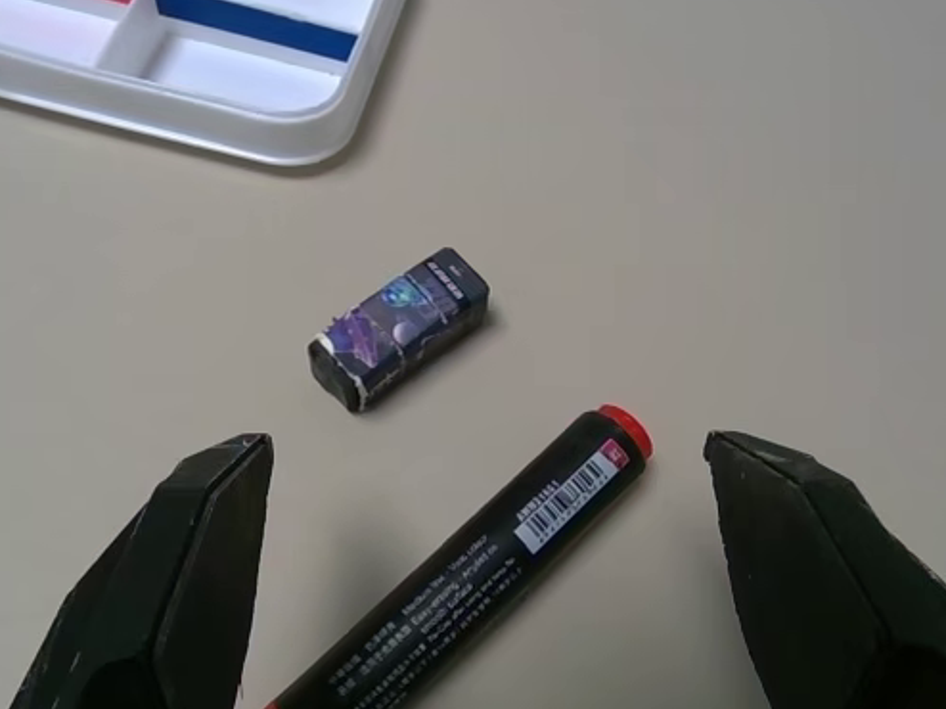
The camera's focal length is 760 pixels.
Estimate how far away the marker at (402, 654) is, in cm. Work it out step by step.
Actual span ≈ 1.8 cm
Edge pixels: (367, 617), (429, 682)
Span in pixels = √((429 - 367)² + (682 - 617)²) = 90 px
Distance = focal length · actual span / span in pixels = 760 · 1.8 / 90 = 15.2 cm
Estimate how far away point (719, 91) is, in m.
0.220
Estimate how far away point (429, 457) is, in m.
0.170
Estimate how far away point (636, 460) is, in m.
0.167
